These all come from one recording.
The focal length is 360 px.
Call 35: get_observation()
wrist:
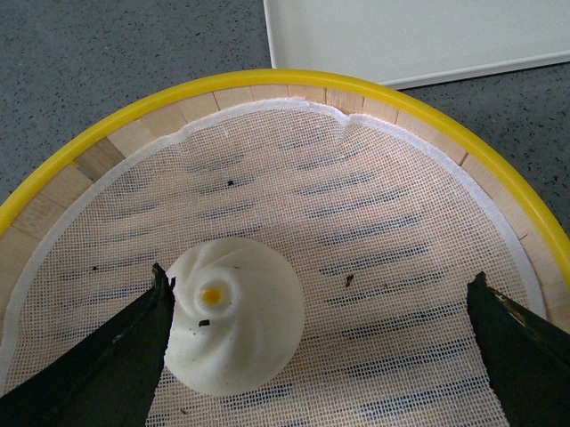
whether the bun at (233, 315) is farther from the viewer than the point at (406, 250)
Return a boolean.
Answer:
False
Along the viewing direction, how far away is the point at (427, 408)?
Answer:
124 millimetres.
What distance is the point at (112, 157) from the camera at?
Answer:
162 millimetres.
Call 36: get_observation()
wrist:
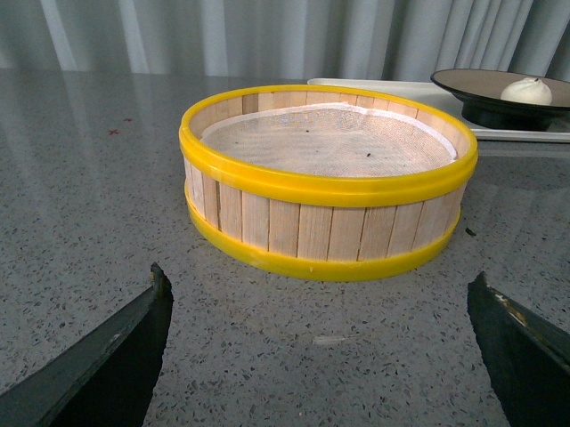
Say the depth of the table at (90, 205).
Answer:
274 millimetres.
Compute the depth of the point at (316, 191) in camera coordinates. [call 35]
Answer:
165 millimetres.
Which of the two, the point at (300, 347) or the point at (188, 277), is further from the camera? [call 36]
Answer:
The point at (188, 277).
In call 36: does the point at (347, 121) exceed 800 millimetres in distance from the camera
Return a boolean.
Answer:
False
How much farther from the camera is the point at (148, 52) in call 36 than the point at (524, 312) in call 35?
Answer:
593 millimetres.
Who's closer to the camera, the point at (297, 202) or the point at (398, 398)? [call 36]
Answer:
The point at (398, 398).
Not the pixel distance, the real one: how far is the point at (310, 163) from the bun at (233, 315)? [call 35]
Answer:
87 millimetres.
